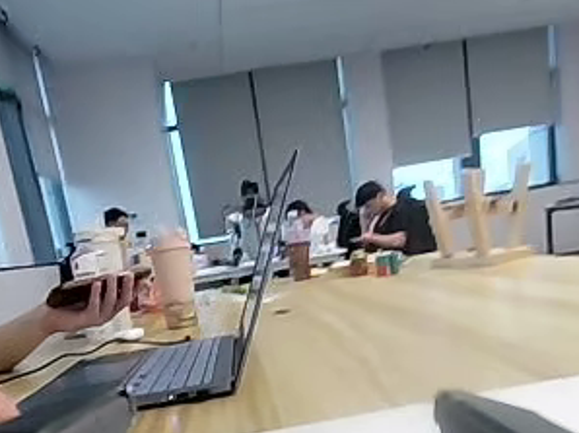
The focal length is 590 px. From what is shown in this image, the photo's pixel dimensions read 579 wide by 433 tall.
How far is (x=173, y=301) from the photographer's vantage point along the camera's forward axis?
954 mm

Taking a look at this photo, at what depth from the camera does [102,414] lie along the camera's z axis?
0.270 feet

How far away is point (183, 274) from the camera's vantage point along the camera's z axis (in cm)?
96.6

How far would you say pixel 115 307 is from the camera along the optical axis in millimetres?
730

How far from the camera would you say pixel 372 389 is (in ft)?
1.436

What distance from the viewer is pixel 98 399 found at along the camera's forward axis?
8.5 centimetres

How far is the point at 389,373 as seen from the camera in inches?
18.79

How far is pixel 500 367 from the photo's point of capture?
1.492 feet
